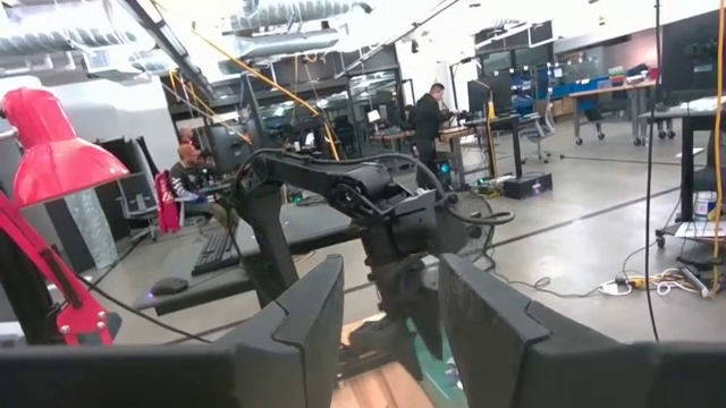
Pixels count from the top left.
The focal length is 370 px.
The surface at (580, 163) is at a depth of 5.3 metres.
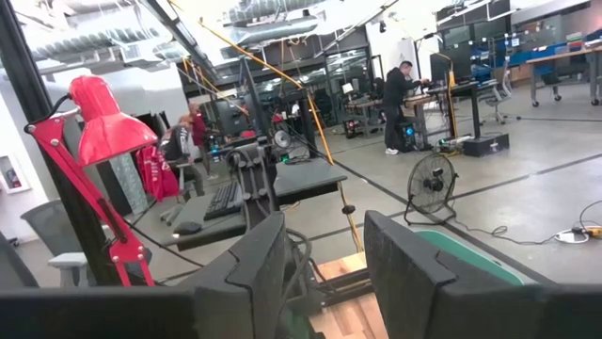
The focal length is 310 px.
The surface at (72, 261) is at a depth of 1.6 metres.
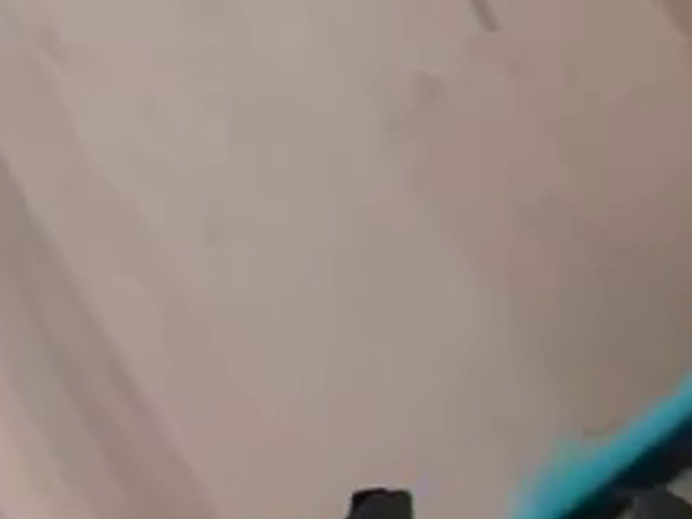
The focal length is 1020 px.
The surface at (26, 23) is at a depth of 0.2 metres.
